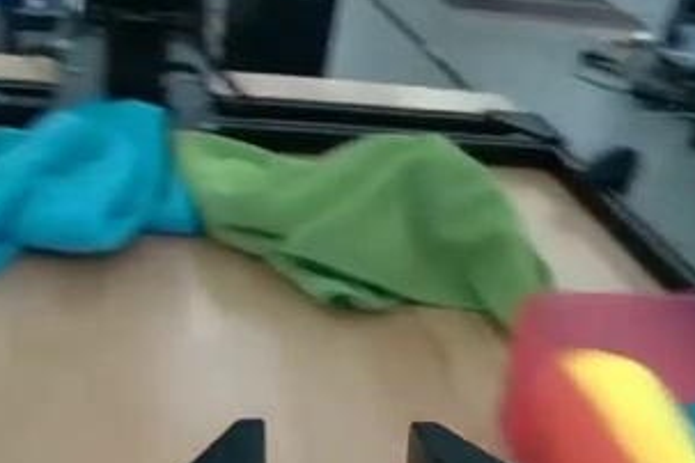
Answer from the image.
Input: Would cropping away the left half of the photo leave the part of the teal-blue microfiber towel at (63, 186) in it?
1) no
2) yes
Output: 1
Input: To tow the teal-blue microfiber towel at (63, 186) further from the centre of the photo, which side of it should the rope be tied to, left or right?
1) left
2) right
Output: 1
